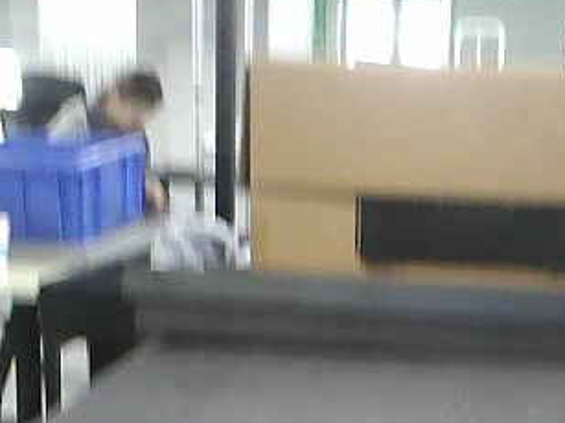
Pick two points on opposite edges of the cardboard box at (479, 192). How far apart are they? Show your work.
Real size ≈ 20.9 cm
Endpoints: (477, 281), (483, 75)
Size in pixels = √((483 − 477)² + (281 − 75)²) = 206 px
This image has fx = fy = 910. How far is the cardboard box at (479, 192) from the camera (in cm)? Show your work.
Depth = focal length × real size / size in pixels = 910 × 20.9 / 206 = 92.3 cm
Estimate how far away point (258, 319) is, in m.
0.963
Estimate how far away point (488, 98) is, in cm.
91.3
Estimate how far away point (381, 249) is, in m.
0.958
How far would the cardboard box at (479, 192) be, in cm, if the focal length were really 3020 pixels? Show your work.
Depth = focal length × real size / size in pixels = 3020 × 20.9 / 206 = 306.4 cm
